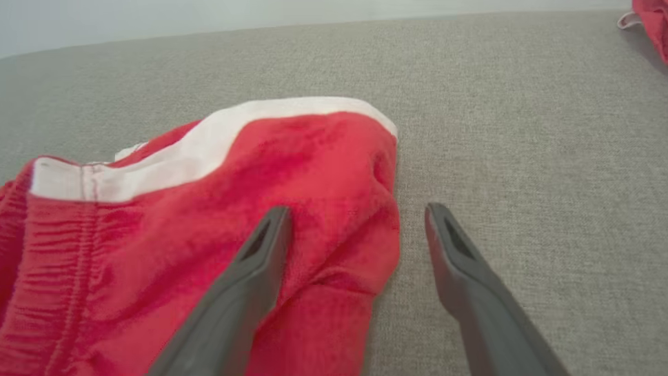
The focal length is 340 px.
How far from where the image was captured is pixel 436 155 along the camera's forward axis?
17.7cm

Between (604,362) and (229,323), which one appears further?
(604,362)

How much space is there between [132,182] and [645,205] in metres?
0.212

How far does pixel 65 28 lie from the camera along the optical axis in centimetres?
61.1

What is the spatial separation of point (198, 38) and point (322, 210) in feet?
1.095

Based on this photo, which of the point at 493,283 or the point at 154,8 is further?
the point at 154,8

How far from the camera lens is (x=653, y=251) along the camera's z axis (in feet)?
0.398

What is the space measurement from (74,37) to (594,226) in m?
0.789

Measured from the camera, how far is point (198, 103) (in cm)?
25.7

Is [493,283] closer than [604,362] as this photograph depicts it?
Yes

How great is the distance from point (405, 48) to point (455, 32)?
0.159 ft

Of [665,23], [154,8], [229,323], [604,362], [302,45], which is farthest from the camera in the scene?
[154,8]

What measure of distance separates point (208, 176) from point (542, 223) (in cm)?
13.8

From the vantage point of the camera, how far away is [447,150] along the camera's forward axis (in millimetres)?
178

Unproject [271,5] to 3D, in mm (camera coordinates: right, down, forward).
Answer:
(-89, -260, 503)

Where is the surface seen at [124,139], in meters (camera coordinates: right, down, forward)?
(-0.142, -0.033, 0.242)

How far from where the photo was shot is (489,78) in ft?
0.708

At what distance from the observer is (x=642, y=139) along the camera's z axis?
15.7 cm

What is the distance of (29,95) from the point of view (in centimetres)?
33.8

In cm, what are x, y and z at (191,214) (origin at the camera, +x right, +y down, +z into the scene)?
(-4.8, 0.9, 11.8)

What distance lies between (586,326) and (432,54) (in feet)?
0.676

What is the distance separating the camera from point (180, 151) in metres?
0.143

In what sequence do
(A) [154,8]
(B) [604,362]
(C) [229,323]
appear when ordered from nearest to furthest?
(C) [229,323] → (B) [604,362] → (A) [154,8]
